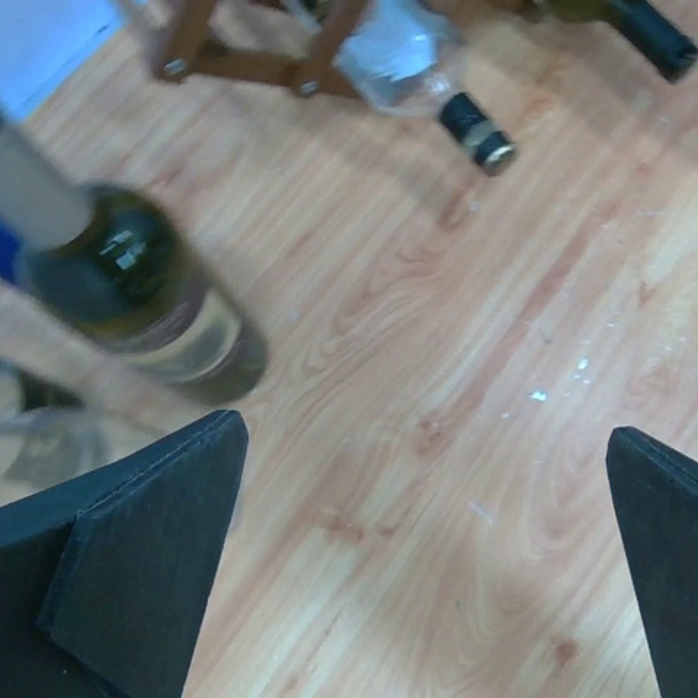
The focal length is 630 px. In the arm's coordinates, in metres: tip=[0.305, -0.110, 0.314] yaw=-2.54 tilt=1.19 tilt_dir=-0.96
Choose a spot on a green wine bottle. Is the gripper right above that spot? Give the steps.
Green wine bottle: pixel (666, 47)
Spot straight below the gripper: (442, 515)
Gap right in the picture: about 0.155 m
Gap up in the picture: about 0.313 m
Picture right, in the arm's axes = (cos(yaw), sin(yaw)) = (cos(-2.54), sin(-2.54)) = (-0.824, -0.566)
Picture up, in the arm's axes = (-sin(yaw), cos(yaw)) = (0.566, -0.824)
Move = gap right * picture right + gap up * picture up = 0.155 * (-0.824, -0.566) + 0.313 * (0.566, -0.824) = (0.049, -0.346) m
New position = tip + move = (0.305, -0.110) + (0.049, -0.346) = (0.354, -0.456) m
Distance to move = sqrt(0.049^2 + (-0.346)^2) = 0.349 m
Lined up (within 0.02 m)? 0.349 >= 0.02, so no
